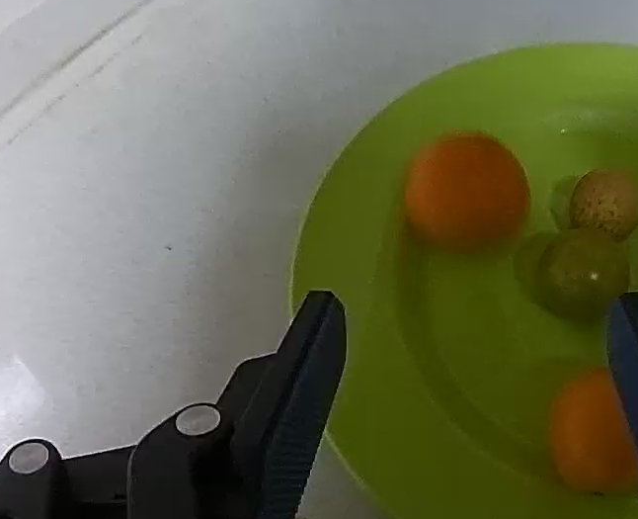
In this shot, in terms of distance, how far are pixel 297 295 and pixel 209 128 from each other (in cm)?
11.8

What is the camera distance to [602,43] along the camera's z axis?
229 millimetres

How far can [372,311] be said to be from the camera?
19.2cm

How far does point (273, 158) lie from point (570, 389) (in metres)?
0.159

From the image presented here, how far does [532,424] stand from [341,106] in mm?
164

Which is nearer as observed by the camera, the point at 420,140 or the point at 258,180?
the point at 420,140

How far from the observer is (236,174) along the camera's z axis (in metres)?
0.256

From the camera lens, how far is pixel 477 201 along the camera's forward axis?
0.184m

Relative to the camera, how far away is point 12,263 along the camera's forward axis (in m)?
0.253

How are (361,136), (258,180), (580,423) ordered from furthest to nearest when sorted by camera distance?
1. (258,180)
2. (361,136)
3. (580,423)

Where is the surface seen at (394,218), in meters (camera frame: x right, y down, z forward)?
(0.026, -0.014, 0.212)

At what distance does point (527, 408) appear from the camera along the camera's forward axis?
17.2cm

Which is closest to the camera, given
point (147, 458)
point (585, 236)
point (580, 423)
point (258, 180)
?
point (147, 458)

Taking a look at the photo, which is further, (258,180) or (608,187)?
(258,180)

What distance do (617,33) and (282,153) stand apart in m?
0.178

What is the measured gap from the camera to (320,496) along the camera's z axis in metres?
0.176

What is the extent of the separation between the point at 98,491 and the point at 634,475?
125mm

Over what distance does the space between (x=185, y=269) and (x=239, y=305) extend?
0.030 meters

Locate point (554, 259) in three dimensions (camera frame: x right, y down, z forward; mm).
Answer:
(71, 1, 175)

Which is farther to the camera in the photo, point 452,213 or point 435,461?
point 452,213

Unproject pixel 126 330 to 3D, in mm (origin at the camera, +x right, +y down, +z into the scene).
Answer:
(-74, 29, 223)

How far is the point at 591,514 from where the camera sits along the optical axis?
143 mm

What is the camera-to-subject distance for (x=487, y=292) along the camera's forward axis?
0.646 ft
